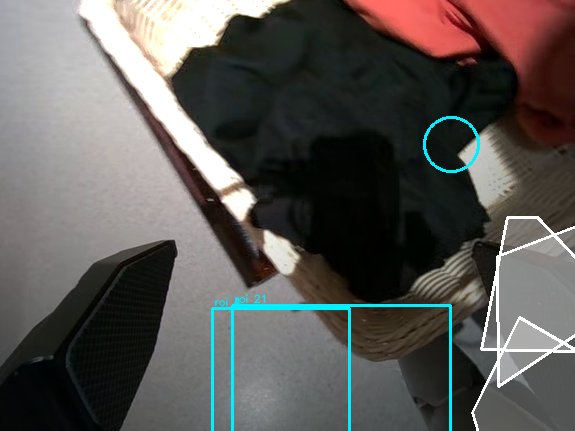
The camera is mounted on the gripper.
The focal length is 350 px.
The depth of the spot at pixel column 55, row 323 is 6.9 cm.
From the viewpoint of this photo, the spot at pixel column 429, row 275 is 25.0 cm away.
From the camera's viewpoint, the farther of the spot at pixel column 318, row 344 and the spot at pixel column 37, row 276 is the spot at pixel column 37, row 276.
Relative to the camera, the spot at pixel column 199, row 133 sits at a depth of 22.8 cm.
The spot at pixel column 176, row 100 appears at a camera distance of 22.9 cm.
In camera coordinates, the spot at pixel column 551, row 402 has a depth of 7.7 cm.
